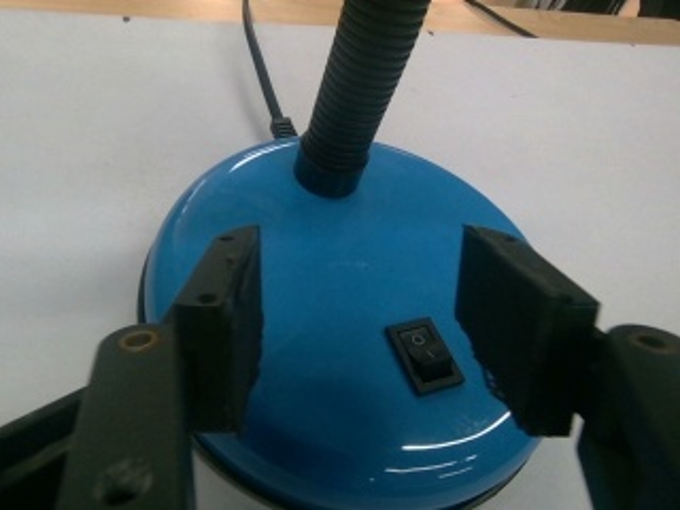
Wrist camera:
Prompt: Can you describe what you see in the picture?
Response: My open black gripper is over the round blue base of what looks like a lamp, which has a black switch, a ribbed black neck and a cable, on a white surface.

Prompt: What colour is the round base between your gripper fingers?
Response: Blue

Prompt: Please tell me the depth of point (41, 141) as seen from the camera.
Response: about 18.2 cm

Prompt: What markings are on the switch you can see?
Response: A circle and a line

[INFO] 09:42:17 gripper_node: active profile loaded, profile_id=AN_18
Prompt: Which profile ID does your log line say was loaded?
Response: AN_18

